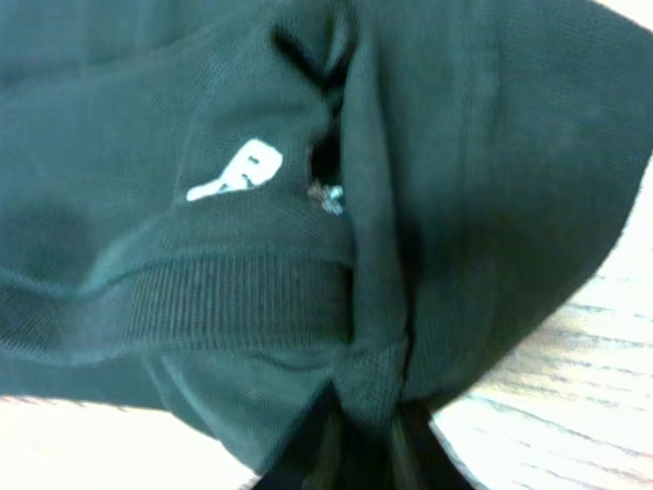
> Depth-wise, how much farther is the spot at pixel (630, 444) than the spot at pixel (336, 407)?
[a] 1.6 in
[b] 3.3 in
[a]
> How far is the spot at pixel (512, 354) from me, looking through this camera?
[a] 5.6 in
[b] 3.6 in
[a]
> Am I right that the spot at pixel (467, 199) is closer to the camera than the spot at pixel (148, 185), or not?
[a] No
[b] Yes
[b]
> Work out how far the spot at pixel (441, 227) is from the camera's viewpoint.
[a] 3.6 in
[b] 5.7 in
[b]
> The spot at pixel (461, 460) — depth?
[a] 2.6 in
[b] 5.4 in
[b]
> Quick check: how far is the spot at pixel (148, 185) from the spot at pixel (467, 199)?
[a] 3.1 in
[b] 5.2 in
[c] 1.9 in
[d] 1.2 in
[b]
